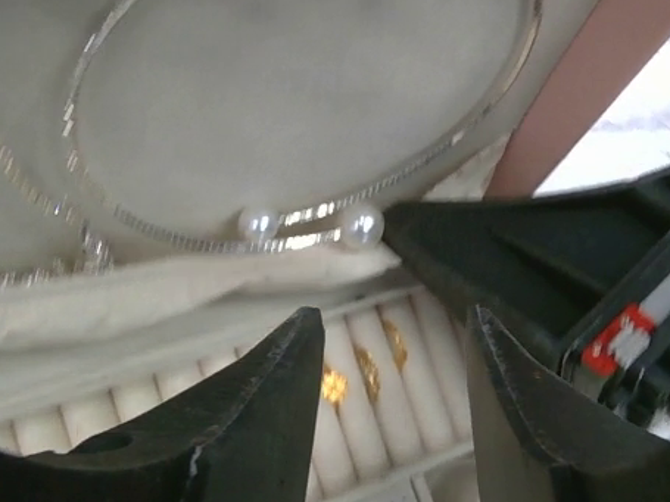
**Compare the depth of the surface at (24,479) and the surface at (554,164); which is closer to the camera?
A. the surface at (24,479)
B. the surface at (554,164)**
A. the surface at (24,479)

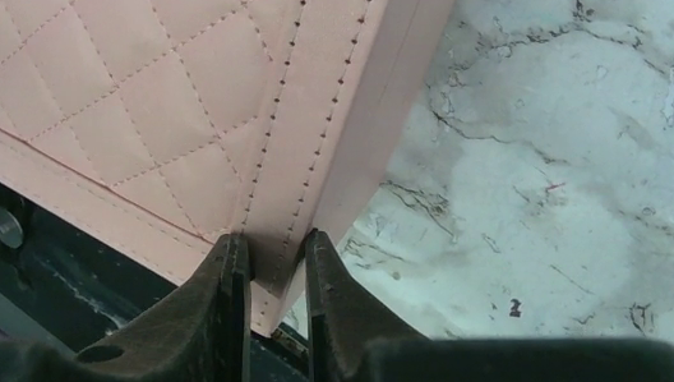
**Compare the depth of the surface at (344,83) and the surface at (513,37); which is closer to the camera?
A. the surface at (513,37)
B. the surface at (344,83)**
B. the surface at (344,83)

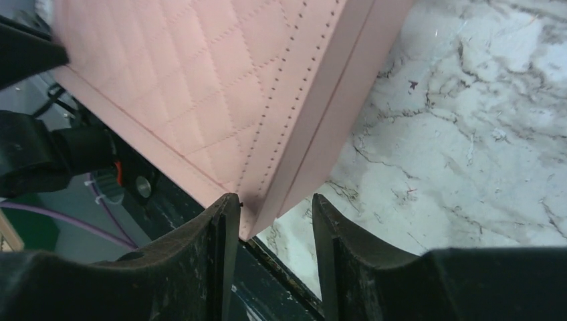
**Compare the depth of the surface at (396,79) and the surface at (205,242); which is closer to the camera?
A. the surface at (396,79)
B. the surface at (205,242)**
B. the surface at (205,242)

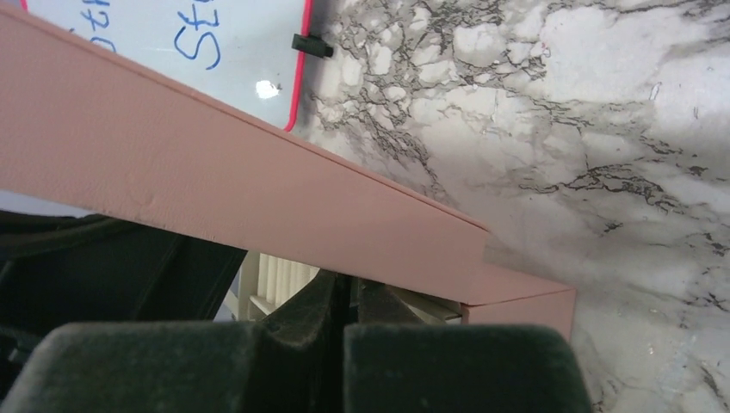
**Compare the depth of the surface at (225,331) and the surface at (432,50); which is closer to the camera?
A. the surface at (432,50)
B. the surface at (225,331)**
B. the surface at (225,331)

